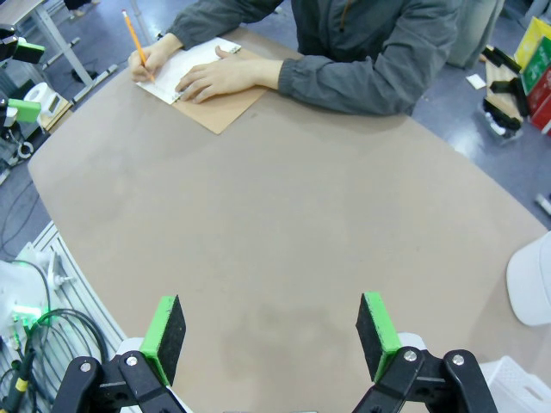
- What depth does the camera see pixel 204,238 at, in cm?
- Pixel 204,238 lies at roughly 45.9 centimetres from the camera.
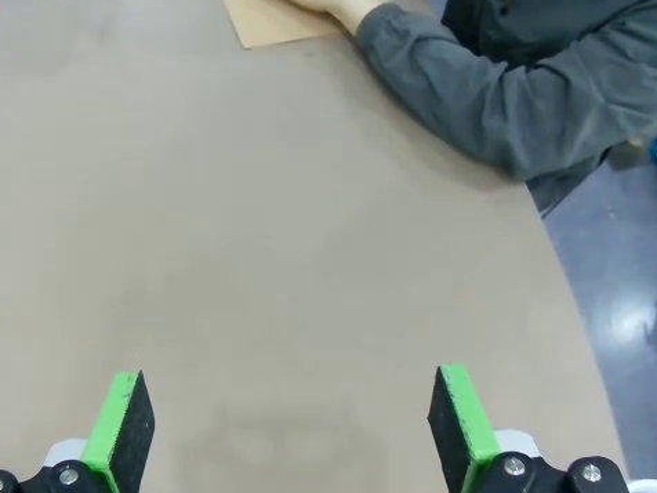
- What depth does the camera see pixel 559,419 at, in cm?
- Pixel 559,419 lies at roughly 42.9 centimetres from the camera.
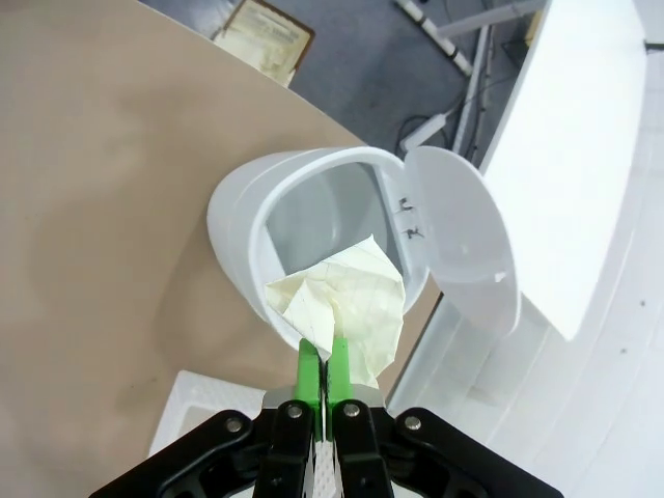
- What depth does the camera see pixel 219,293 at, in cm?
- Pixel 219,293 lies at roughly 34.3 centimetres from the camera.
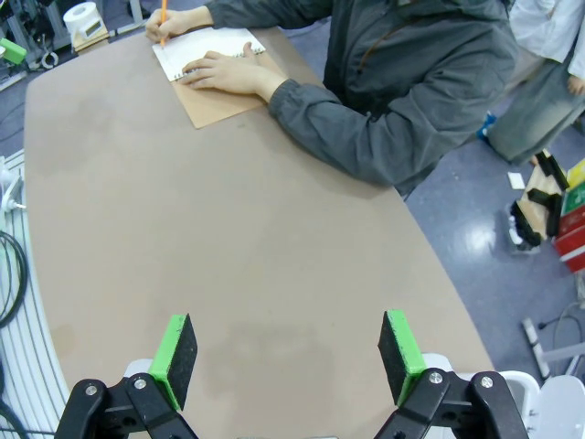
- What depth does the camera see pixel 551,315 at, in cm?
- Pixel 551,315 lies at roughly 147.7 centimetres from the camera.
